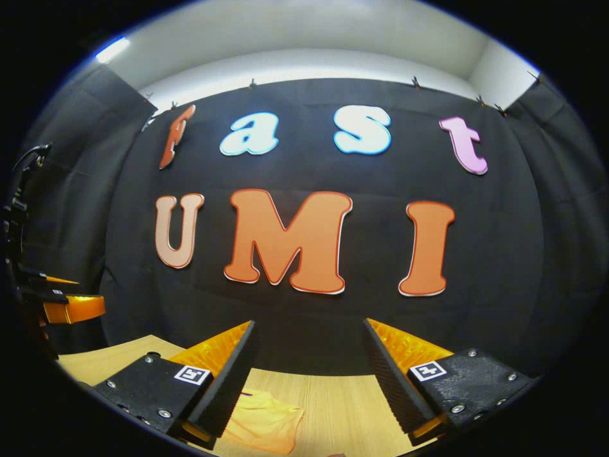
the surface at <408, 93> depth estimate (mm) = 540
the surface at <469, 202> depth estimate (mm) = 468
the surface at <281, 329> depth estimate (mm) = 529
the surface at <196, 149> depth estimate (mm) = 628
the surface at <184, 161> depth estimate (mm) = 625
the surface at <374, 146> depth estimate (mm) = 531
